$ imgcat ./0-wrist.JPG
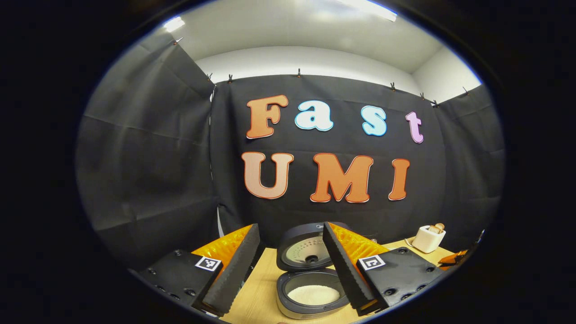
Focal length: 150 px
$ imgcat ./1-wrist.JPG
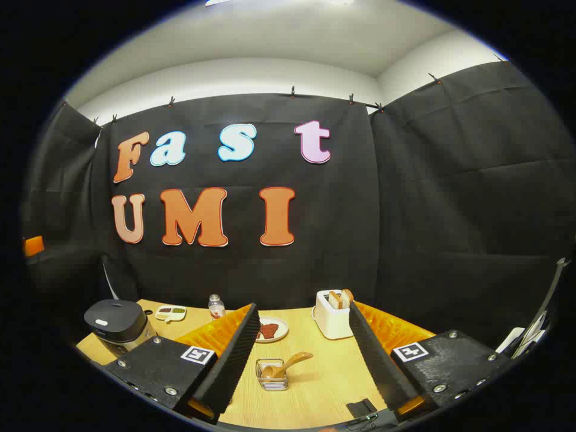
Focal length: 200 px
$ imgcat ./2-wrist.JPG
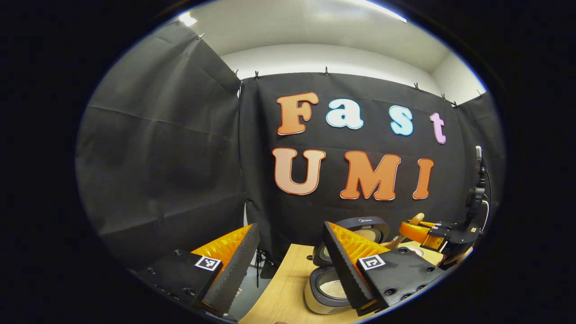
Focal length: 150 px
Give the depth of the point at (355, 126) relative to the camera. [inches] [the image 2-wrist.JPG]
approx. 30.0 inches

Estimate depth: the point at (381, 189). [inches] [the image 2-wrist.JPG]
approx. 27.5 inches

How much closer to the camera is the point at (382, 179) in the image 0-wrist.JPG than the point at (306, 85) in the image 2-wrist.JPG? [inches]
4.9 inches

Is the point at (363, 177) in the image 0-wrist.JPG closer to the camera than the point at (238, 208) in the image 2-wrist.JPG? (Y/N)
Y

